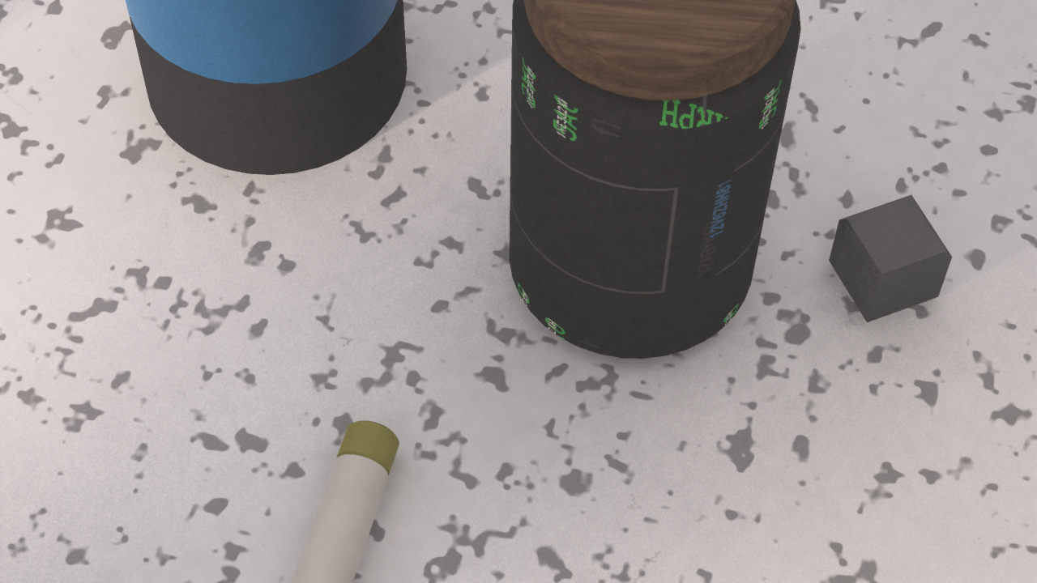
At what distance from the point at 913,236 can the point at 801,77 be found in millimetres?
78

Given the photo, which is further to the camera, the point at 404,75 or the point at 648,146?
the point at 404,75

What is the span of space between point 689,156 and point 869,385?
10.7 centimetres

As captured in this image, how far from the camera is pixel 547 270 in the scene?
0.492 metres

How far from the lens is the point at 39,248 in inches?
20.98

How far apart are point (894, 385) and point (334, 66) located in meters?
0.170

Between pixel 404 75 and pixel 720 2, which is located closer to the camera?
pixel 720 2

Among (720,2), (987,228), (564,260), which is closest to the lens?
(720,2)

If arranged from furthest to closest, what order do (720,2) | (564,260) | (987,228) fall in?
(987,228) > (564,260) > (720,2)

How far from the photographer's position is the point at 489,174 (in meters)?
0.549

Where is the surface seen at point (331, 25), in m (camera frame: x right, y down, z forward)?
(-0.048, -0.069, 0.505)

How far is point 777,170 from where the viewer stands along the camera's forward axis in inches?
21.68

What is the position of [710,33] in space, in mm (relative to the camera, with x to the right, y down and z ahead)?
(41, -55, 418)

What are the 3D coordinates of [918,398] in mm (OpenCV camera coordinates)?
(105, 28, 510)

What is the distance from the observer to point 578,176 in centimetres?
45.1

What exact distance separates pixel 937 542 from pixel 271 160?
20.8 cm

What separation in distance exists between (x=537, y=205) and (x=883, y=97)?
141 millimetres

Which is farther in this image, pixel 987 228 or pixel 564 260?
pixel 987 228

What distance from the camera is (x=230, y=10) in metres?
0.491

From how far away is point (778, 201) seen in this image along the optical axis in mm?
545

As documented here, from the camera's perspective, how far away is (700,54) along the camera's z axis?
0.415 meters

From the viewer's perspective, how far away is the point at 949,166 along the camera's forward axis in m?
0.552

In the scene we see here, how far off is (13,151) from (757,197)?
0.217 meters
